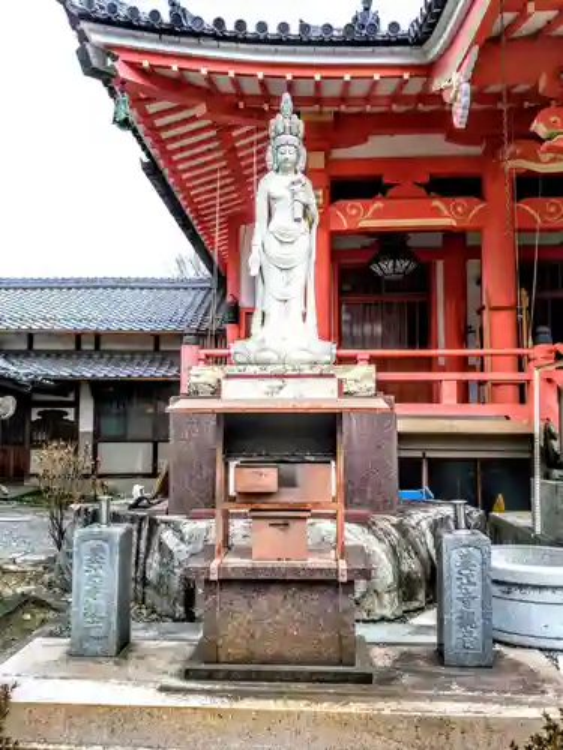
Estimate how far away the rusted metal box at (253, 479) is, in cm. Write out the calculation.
Opposite edges: (234, 479), (278, 479)
True size ~ 30.0 cm
Size in the image = 278 - 234 = 44 px
Focal length ~ 680 px
Distance = focal length * true size / size in the image = 680 * 30.0 / 44 = 463.6 cm
